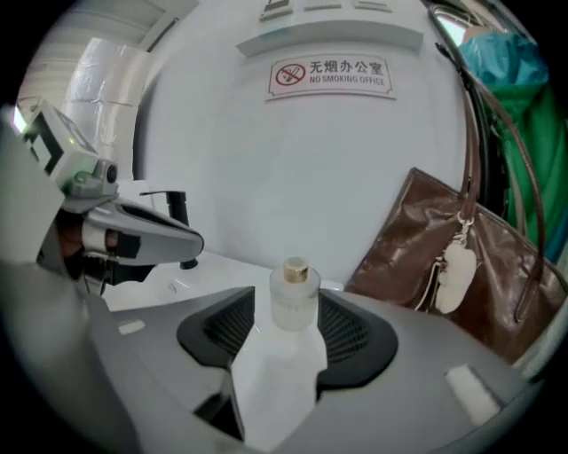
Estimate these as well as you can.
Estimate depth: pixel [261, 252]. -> I'd say 30.5 centimetres.
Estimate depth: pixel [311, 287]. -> I'd say 15.2 centimetres.
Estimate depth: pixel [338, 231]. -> I'd say 24.0 centimetres.
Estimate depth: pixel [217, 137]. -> I'd say 27.0 centimetres.
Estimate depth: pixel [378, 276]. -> I'd say 18.3 centimetres.
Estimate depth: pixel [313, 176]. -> I'd say 23.0 centimetres.
